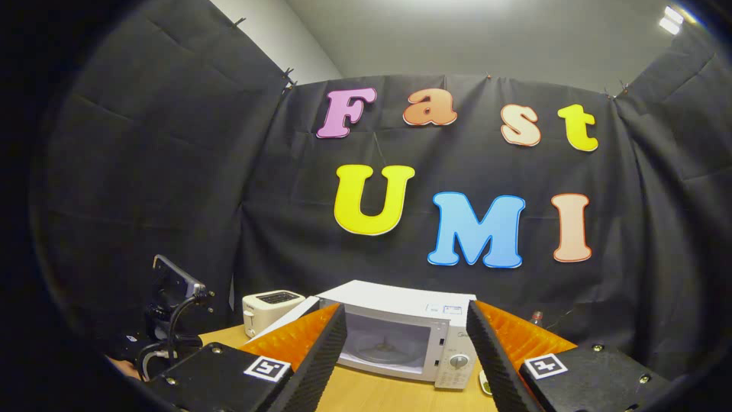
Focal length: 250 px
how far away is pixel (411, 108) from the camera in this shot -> About 100.8 centimeters.
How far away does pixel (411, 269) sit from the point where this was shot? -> About 85.8 centimeters.
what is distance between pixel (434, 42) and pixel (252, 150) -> About 197.4 centimeters.
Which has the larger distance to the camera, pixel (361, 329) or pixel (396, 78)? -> Pixel (396, 78).
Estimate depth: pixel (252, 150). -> About 114.7 centimeters.
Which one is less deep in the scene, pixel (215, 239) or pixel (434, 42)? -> Pixel (215, 239).
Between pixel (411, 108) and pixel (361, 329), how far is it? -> About 98.7 centimeters.
